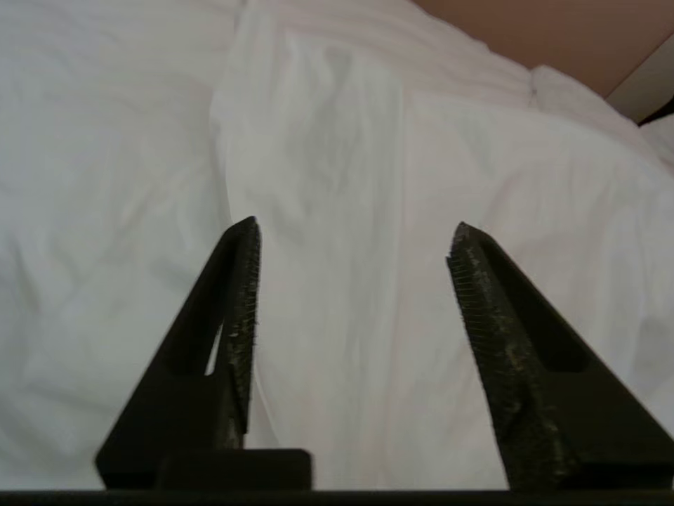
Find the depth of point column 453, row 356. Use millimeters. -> 299 mm.
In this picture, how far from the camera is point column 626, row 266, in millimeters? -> 396 mm.
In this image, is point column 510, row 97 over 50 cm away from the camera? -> Yes.
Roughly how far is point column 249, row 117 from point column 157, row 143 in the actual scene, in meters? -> 0.105 m.
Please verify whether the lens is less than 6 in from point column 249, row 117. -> No.
